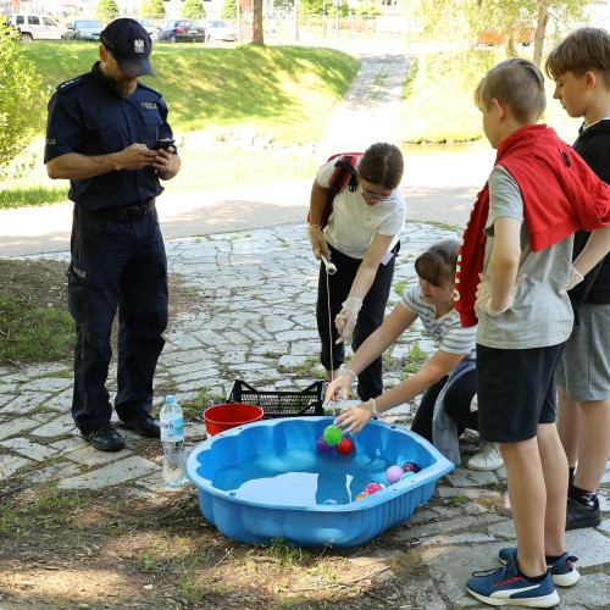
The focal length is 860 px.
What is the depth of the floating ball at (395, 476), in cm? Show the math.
Edge pixels: (394, 465), (394, 484)
Physical size ~ 8.2 cm
Size in pixels = 484 - 465 = 19 px
Depth = focal length * physical size / size in pixels = 860 * 8.2 / 19 = 371.2 cm
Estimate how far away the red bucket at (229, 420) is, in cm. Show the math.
Edge pixels: (205, 428), (262, 409)
Physical size ~ 30.3 cm
Size in pixels = sqrt((262 - 205)**2 + (428 - 409)**2) = 60 px
Depth = focal length * physical size / size in pixels = 860 * 30.3 / 60 = 434.3 cm
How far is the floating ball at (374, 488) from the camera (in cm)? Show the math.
Edge pixels: (364, 492), (381, 484)
Physical size ~ 8.0 cm
Size in pixels = sqrt((381 - 364)**2 + (492 - 484)**2) = 19 px
Depth = focal length * physical size / size in pixels = 860 * 8.0 / 19 = 362.1 cm
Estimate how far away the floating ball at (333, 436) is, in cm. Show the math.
Edge pixels: (340, 428), (327, 444)
Physical size ~ 9.4 cm
Size in pixels = sqrt((340 - 327)**2 + (444 - 428)**2) = 21 px
Depth = focal length * physical size / size in pixels = 860 * 9.4 / 21 = 385.0 cm
